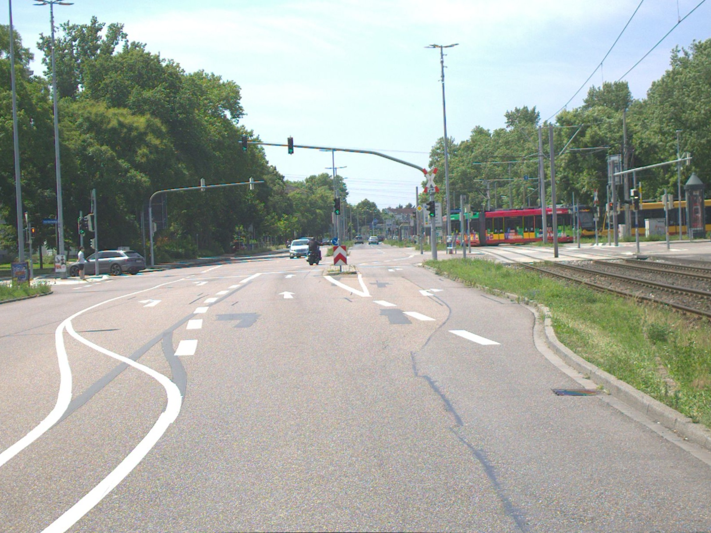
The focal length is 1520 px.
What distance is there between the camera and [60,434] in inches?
482

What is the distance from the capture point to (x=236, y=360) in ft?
62.4

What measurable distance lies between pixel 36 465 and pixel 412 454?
262 cm

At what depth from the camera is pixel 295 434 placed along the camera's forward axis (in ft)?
39.6

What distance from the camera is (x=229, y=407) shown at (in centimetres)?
1397

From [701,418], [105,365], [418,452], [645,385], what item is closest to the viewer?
[418,452]

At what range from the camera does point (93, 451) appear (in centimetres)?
1112

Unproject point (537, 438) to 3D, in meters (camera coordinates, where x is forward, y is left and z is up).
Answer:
(11.55, -1.38, -1.29)

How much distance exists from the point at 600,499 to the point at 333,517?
1.65 metres

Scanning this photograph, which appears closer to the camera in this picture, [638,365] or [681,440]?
[681,440]

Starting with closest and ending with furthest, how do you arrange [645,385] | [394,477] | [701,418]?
[394,477]
[701,418]
[645,385]

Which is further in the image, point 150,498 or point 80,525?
point 150,498

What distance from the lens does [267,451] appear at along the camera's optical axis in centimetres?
1109

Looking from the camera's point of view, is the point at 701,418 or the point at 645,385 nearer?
the point at 701,418

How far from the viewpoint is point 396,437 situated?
463 inches

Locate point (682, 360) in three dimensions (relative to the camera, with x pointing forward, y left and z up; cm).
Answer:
(1616, -345, -99)

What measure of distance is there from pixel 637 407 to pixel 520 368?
139 inches

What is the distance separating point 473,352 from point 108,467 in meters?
9.60

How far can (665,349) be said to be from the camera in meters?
17.9

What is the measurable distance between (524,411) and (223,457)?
357cm

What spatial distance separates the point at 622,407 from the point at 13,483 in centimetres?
601

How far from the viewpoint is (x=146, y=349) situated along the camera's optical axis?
21.5m

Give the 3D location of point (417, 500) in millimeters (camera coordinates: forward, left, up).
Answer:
(8783, -354, -1339)
